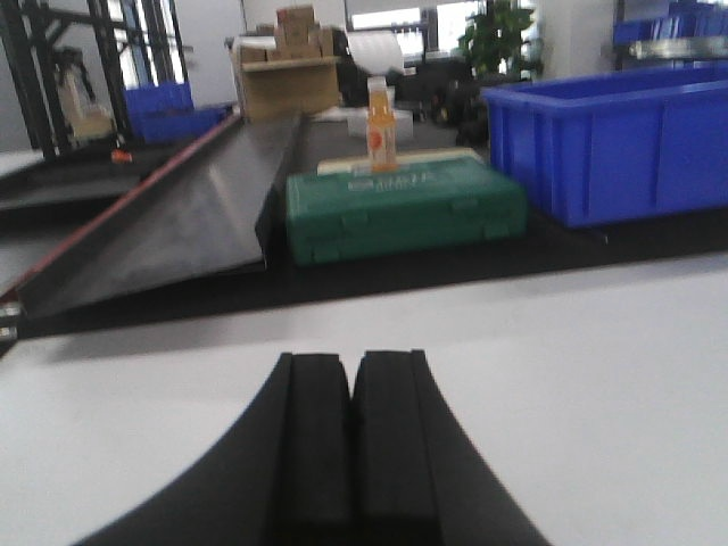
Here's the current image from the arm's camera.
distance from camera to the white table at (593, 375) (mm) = 545
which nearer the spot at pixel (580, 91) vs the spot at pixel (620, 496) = spot at pixel (620, 496)
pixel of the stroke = not in view
